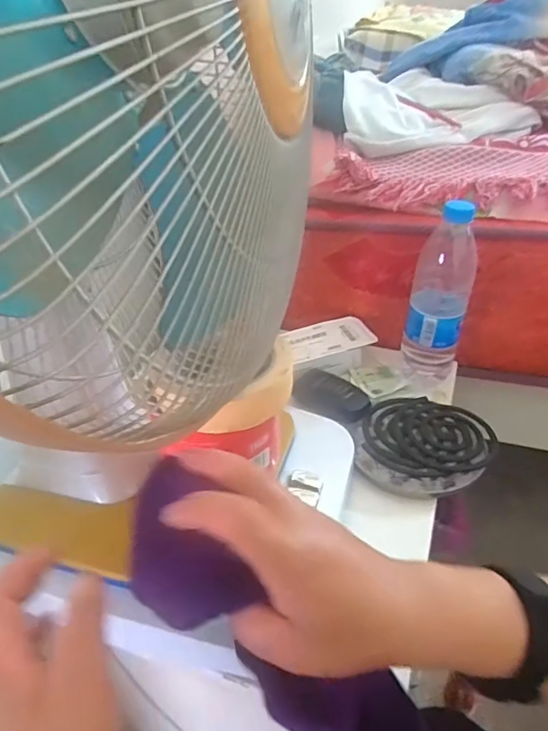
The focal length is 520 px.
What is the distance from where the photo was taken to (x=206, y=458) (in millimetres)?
296

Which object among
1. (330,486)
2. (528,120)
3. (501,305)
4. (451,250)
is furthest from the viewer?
(528,120)

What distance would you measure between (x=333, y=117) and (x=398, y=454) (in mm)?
486

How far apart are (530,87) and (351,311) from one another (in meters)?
0.434

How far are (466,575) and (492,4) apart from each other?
3.146ft

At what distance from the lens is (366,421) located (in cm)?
56.9

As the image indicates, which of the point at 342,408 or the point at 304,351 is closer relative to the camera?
the point at 342,408

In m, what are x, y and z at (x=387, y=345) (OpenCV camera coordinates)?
(0.156, -0.028, 0.716)

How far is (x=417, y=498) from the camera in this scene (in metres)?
0.512

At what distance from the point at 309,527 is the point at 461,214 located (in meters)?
0.403

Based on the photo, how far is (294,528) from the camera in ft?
0.880

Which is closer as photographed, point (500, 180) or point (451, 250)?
point (451, 250)

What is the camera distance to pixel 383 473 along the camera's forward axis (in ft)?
1.730

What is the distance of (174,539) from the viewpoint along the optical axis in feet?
0.898

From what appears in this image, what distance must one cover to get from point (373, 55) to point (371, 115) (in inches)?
28.42

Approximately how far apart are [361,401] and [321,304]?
0.662 ft

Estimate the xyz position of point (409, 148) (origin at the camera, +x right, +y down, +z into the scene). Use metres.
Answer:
(0.186, -0.297, 0.713)

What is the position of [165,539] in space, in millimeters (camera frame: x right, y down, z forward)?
(-57, 91, 273)

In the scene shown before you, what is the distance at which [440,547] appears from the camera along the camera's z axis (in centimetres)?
97.8

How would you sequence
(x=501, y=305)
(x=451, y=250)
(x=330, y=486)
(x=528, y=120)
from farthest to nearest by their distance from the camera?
(x=528, y=120)
(x=501, y=305)
(x=451, y=250)
(x=330, y=486)

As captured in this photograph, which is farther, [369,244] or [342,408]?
[369,244]

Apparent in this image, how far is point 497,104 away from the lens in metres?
0.798

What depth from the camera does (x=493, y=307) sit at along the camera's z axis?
0.646 m
